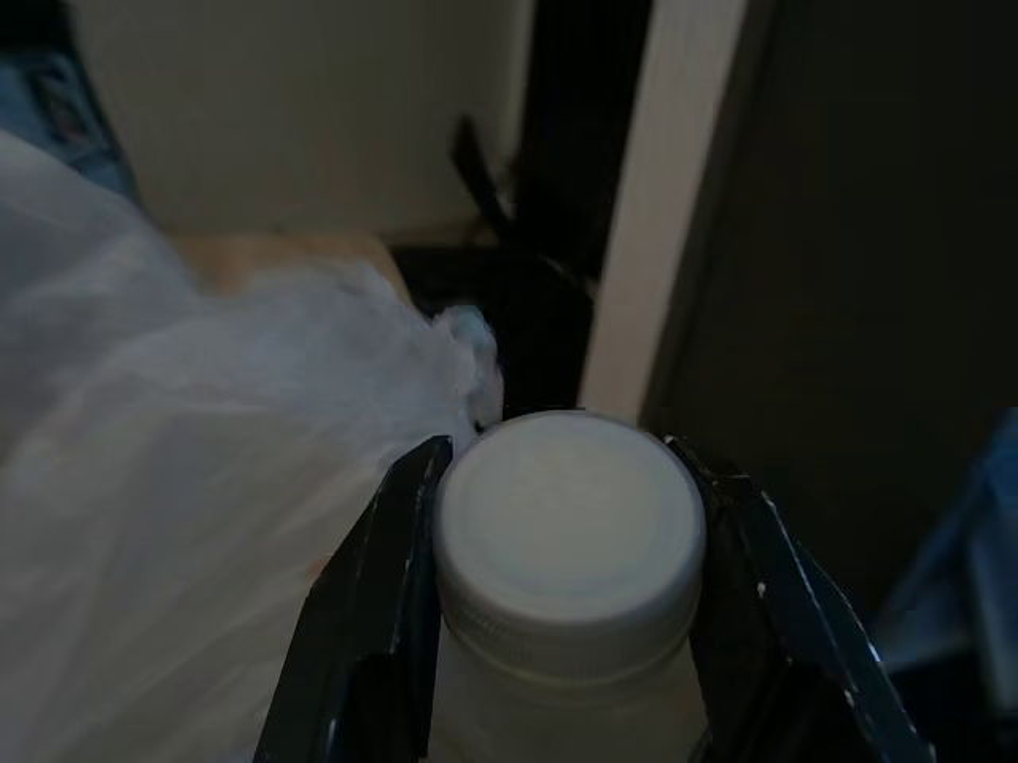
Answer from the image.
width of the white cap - 3.3 centimeters.
